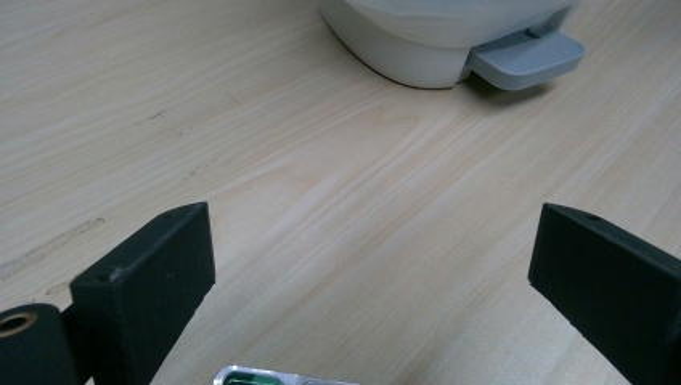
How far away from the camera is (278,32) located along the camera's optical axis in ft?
0.906

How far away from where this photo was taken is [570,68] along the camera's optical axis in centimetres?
21.8

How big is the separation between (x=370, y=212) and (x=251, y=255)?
61 mm

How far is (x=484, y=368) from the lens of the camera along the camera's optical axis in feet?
0.440

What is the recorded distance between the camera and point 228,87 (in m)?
0.233

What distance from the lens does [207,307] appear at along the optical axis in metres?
0.147

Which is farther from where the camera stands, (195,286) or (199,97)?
(199,97)

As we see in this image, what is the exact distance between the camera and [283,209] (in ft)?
0.578

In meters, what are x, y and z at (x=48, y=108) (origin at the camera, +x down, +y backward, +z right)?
(-0.054, -0.219, -0.184)

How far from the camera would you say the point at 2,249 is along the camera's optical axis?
0.161m

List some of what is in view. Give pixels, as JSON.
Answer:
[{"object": "green blister pack", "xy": [277, 376]}]

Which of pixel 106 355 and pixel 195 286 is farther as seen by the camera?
pixel 195 286

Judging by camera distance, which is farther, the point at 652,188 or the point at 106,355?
the point at 652,188

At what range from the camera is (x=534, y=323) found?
0.474ft

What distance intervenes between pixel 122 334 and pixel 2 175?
0.194 meters

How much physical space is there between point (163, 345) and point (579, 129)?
24.5 cm

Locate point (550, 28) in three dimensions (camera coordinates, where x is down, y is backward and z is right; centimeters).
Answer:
(-10.9, -22.8, 13.8)

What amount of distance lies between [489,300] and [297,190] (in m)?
0.104
